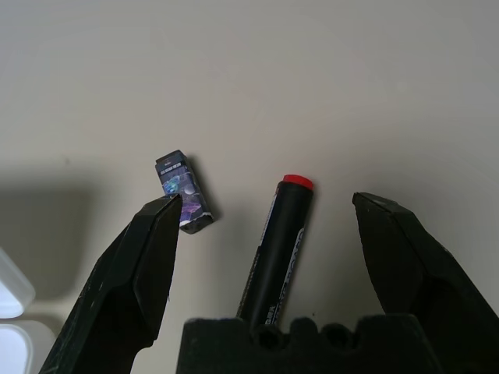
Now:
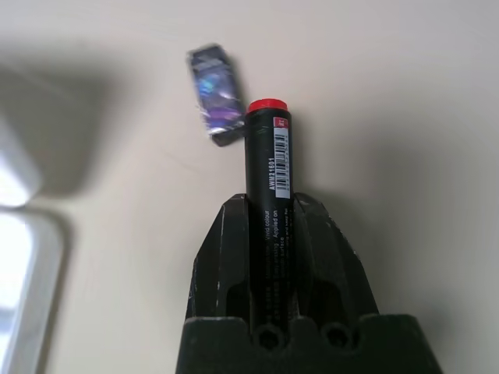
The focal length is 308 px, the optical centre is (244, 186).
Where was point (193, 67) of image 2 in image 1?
[159, 171]
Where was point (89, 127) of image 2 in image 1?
[76, 233]
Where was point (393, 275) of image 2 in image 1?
hidden
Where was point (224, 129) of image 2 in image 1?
[188, 221]
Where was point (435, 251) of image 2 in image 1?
hidden
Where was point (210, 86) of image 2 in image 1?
[174, 185]
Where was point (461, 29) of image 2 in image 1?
[376, 108]
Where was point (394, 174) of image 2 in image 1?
[344, 237]
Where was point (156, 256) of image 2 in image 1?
hidden
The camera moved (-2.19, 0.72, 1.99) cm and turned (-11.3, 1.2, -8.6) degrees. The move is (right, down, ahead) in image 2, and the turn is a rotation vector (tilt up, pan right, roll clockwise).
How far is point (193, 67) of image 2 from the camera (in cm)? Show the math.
Same point in image 1: (159, 171)
Lens distortion: small
Corrected for the turn = (159, 171) rotated by (11.3, -1.2, 8.6) degrees = (157, 95)
Disparity in x = 157 - 193 = -36 px
Pixels from centre = 157 - 244 = -87 px
Depth = (focal length * move right - pixels from centre * move ahead) / disparity = (308 * (-2.19) - (-87) * 1.99) / (-36) = (-674.52 - (-173.13)) / (-36) = -501.39 / (-36) = 13.9 cm
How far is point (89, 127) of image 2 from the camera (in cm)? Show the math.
Same point in image 1: (76, 233)
Lens distortion: small
Corrected for the turn = (76, 233) rotated by (11.3, -1.2, 8.6) degrees = (67, 146)
Disparity in x = 67 - 89 = -22 px
Pixels from centre = 67 - 244 = -177 px
Depth = (focal length * move right - pixels from centre * move ahead) / disparity = (308 * (-2.19) - (-177) * 1.99) / (-22) = (-674.52 - (-352.23)) / (-22) = -322.29 / (-22) = 14.6 cm
